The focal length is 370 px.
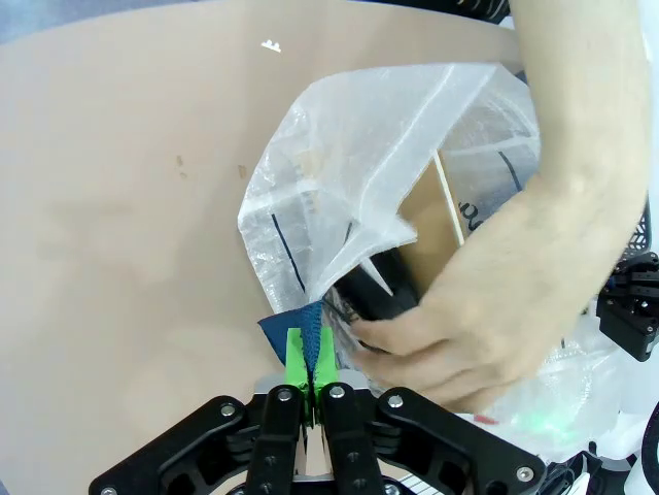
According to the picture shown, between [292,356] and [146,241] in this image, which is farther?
[146,241]

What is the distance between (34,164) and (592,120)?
16.62 inches

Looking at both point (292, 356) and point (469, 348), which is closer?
point (292, 356)

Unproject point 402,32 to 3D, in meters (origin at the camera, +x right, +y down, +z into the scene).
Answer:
(0.080, -0.288, 0.390)

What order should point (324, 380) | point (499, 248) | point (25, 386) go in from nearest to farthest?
point (324, 380)
point (499, 248)
point (25, 386)

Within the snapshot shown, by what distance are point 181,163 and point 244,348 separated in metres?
0.185

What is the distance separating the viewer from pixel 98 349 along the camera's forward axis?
0.295 meters

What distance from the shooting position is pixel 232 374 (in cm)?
34.2

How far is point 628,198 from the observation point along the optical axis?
0.135 metres

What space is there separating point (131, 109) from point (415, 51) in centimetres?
33.0

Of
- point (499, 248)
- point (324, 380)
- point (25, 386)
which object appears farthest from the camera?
point (25, 386)

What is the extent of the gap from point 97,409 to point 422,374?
311 millimetres

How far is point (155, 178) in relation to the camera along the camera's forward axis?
30.9 centimetres

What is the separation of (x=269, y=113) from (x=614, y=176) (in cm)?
30.6

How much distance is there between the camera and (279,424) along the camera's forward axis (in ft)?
0.308

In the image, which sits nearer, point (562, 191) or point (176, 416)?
point (562, 191)

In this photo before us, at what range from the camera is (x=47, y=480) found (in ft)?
0.868

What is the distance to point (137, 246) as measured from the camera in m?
0.306

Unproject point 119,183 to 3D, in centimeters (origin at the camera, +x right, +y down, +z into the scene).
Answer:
(-19.9, -7.7, 29.6)

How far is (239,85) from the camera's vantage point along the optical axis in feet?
1.081

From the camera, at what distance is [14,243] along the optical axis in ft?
0.846

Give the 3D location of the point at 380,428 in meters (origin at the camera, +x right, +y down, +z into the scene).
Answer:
(0.013, 0.047, 0.101)

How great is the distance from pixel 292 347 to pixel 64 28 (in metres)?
0.402
